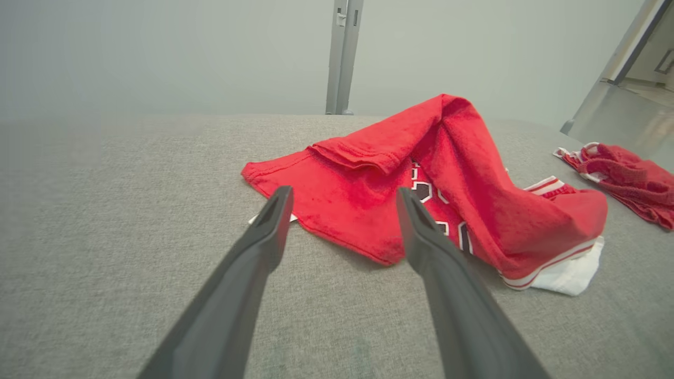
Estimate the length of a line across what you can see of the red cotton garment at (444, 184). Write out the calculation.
True size ≈ 29.3 cm
Opposite edges: (286, 156), (606, 214)
Size in the image = √((606 − 286)² + (214 − 156)²) = 325 px
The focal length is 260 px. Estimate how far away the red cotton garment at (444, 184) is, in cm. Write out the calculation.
Distance from the camera = focal length × true size / size in the image = 260 × 29.3 / 325 = 23.4 cm
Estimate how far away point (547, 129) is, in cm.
53.3
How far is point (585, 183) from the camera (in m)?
0.34
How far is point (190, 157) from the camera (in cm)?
28.0
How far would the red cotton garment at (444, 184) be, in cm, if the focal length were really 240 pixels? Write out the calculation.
Distance from the camera = focal length × true size / size in the image = 240 × 29.3 / 325 = 21.6 cm
